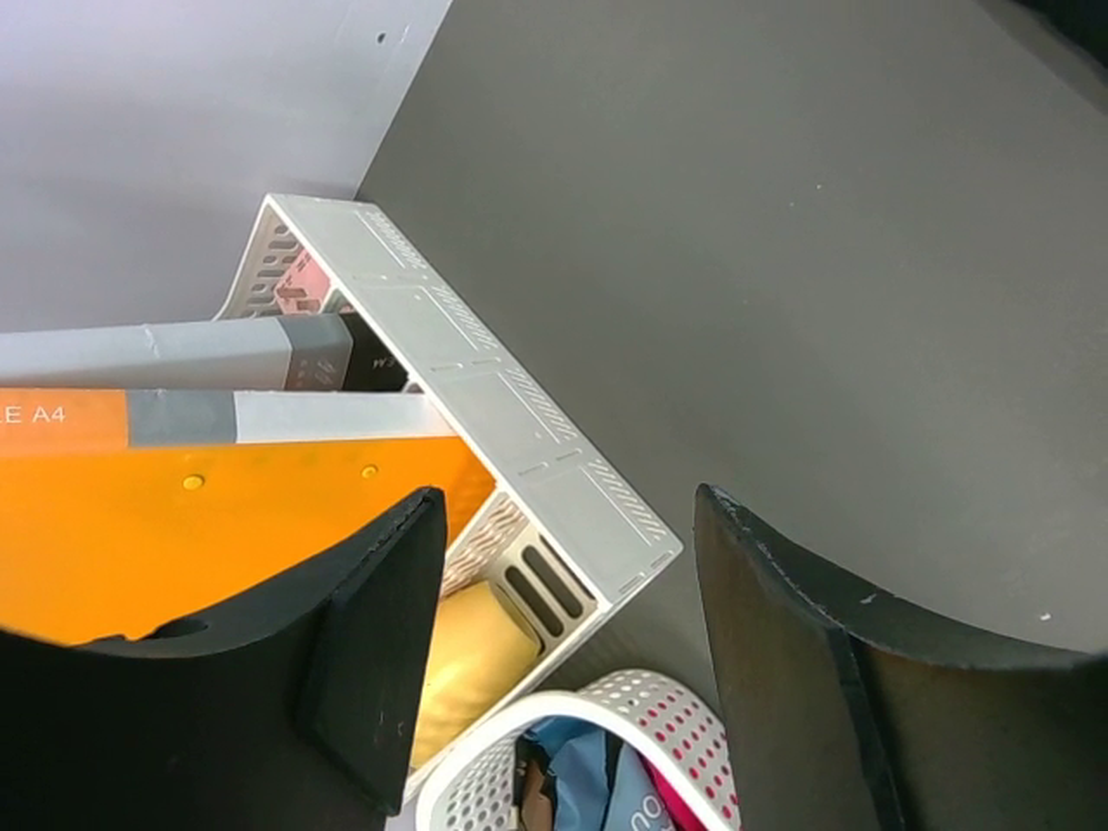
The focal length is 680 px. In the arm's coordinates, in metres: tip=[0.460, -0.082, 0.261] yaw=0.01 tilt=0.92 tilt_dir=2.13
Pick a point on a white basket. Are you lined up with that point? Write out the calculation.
White basket: pixel (636, 705)
Going straight down, the gripper lands at: (835, 403)
Error right in the picture ≈ -0.085 m
Error up in the picture ≈ -0.164 m
Picture right, in the arm's axes = (cos(yaw), sin(yaw)) = (cos(0.01), sin(0.01)) = (1.000, 0.010)
Picture up, in the arm's axes = (-sin(yaw), cos(yaw)) = (-0.010, 1.000)
Move = error right × picture right + error up × picture up = -0.085 × (1.000, 0.010) + (-0.164) × (-0.010, 1.000) = (-0.083, -0.165) m
Target = tip + move = (0.460, -0.082) + (-0.083, -0.165) = (0.377, -0.247) m
Distance to move = √((-0.083)² + (-0.165)²) = 0.185 m
Lined up (within 0.02 m)? 0.185 ≥ 0.02, so no
